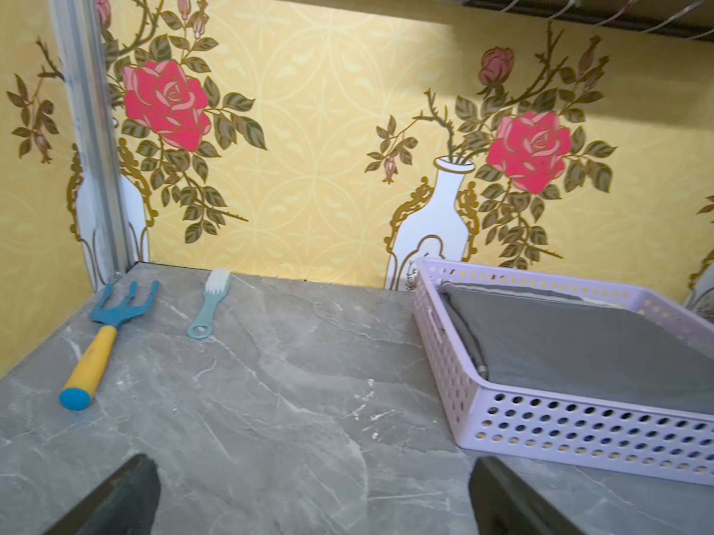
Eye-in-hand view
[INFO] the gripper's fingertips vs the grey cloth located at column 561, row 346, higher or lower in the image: lower
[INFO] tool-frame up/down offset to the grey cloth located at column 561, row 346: down: 12.7 centimetres
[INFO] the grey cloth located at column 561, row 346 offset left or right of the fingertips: right: 27.2 centimetres
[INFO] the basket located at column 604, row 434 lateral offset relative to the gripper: right: 25.2 centimetres
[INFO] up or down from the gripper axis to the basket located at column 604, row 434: down
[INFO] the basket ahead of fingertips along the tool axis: 13.5 centimetres
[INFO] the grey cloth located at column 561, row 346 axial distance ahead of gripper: 22.8 centimetres
